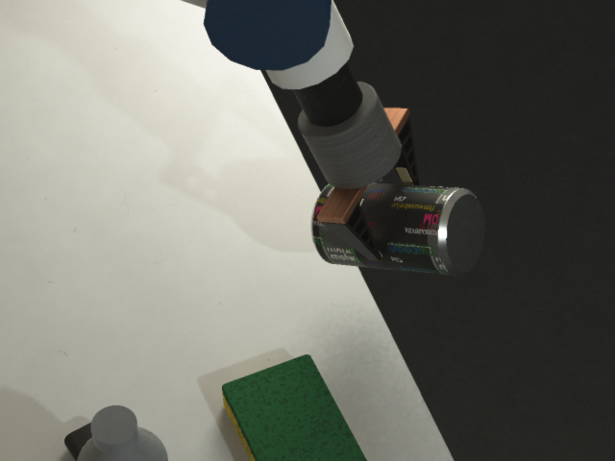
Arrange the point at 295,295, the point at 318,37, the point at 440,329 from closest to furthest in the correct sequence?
the point at 318,37, the point at 295,295, the point at 440,329

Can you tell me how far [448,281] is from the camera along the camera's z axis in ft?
7.92

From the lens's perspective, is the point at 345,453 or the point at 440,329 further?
the point at 440,329

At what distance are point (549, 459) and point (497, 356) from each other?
0.20 meters

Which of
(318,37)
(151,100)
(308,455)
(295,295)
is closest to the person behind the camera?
(318,37)

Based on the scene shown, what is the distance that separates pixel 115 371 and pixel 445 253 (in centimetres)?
28.3

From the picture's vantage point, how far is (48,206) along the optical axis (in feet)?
4.28

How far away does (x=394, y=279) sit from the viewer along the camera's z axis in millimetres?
2419

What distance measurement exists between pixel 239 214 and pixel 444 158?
133.4 cm

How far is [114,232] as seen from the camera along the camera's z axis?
1283 mm

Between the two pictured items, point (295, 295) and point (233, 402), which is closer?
point (233, 402)

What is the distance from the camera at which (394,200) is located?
113.0 cm

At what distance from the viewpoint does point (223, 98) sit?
138.7cm

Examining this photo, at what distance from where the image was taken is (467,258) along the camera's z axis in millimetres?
1128

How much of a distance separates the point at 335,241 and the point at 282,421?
5.66 inches

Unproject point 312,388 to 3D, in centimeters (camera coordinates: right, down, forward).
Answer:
(0.4, 12.0, 114.3)

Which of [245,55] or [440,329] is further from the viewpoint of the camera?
[440,329]

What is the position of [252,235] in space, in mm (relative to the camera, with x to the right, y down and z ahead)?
(-47, 4, 1278)

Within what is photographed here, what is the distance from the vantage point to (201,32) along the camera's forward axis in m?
1.45

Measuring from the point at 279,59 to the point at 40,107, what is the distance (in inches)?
17.47

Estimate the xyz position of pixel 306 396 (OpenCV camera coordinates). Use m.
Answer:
(-0.001, 0.126, 1.138)

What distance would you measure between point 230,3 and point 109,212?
37.5 centimetres

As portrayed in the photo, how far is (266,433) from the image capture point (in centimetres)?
111.7
